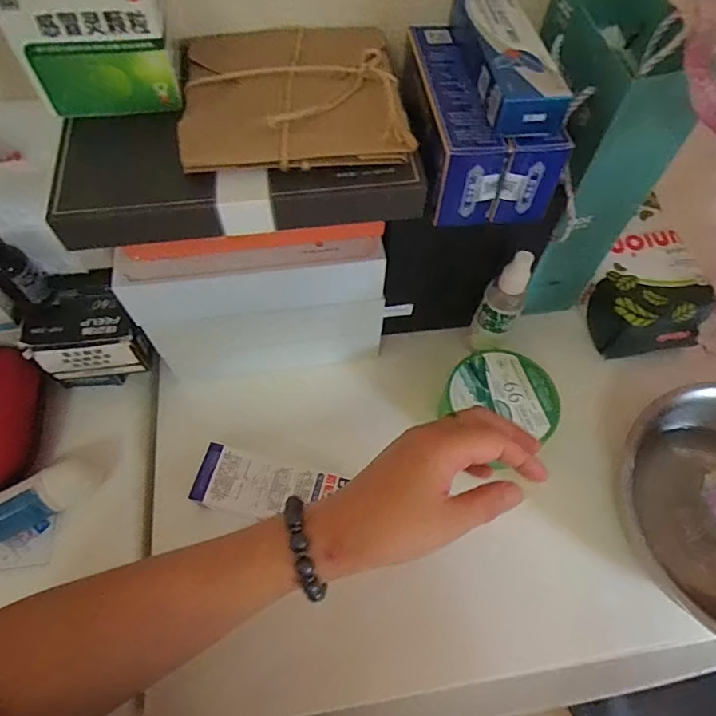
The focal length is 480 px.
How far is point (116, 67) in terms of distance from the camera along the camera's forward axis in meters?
0.30

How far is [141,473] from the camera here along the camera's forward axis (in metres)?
0.44

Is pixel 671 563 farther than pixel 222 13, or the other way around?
pixel 671 563

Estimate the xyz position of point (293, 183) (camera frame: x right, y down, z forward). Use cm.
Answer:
(-4.1, -11.2, 31.4)

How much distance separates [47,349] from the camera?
1.322 feet

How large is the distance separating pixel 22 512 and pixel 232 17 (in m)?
0.41

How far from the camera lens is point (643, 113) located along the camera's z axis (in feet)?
1.05

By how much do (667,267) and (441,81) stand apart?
0.29 m

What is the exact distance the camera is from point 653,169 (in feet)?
1.19

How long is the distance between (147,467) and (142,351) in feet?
0.35

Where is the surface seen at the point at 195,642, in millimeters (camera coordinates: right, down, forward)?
(-95, 166, 277)

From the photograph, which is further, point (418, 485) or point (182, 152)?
point (182, 152)

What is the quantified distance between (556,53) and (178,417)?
441 millimetres

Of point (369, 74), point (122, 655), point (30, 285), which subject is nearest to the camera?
point (122, 655)

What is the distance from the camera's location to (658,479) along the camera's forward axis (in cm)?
42.4

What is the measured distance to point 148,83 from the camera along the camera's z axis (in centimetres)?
31.2

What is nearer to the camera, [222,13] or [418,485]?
[418,485]

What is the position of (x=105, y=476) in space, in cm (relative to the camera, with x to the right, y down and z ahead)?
(-21.9, 10.4, 41.8)

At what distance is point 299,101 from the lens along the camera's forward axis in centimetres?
31.6

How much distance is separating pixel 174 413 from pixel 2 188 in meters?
0.22

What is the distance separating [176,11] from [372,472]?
0.34 m

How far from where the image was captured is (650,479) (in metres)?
0.43

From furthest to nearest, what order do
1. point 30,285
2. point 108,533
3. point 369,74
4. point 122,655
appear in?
point 108,533
point 30,285
point 369,74
point 122,655
